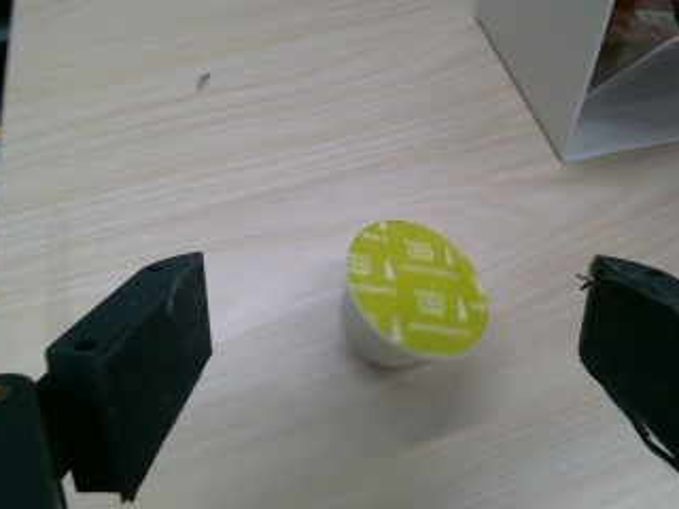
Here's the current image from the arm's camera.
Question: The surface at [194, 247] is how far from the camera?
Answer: 20.7 centimeters

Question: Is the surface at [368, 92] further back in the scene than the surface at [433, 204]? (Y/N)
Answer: Y

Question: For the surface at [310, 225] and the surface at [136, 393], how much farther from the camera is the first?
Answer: 13.8 centimeters

